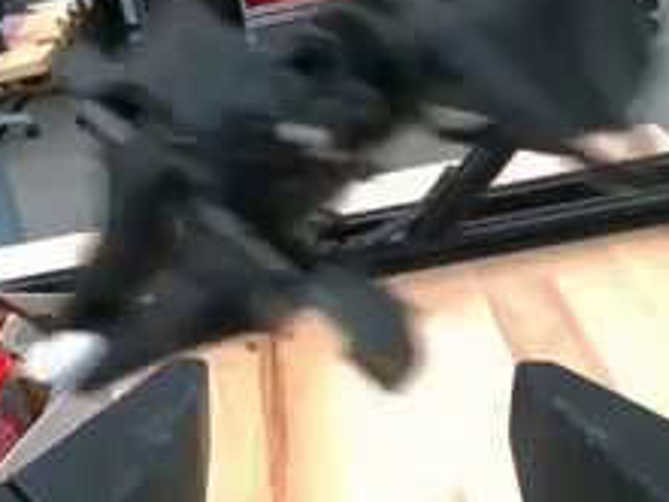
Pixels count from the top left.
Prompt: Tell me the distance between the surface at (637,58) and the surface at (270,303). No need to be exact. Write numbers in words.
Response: one hundred forty-five millimetres

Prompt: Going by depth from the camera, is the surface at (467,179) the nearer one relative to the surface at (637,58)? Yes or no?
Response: no

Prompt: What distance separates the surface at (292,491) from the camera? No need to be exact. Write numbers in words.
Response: four hundred ninety-two millimetres

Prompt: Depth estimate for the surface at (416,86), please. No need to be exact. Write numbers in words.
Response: three hundred thirty-four millimetres

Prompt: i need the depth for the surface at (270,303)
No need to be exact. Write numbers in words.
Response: three hundred thirty-six millimetres

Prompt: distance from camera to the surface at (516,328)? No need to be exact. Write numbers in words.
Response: five hundred ninety-seven millimetres

